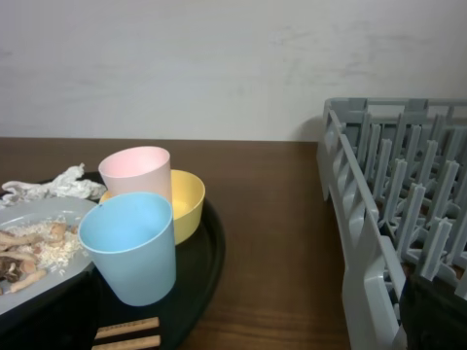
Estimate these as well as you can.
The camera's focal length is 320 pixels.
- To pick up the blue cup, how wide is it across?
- 2.6 in
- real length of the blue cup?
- 3.9 in
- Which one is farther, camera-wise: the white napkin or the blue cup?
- the white napkin
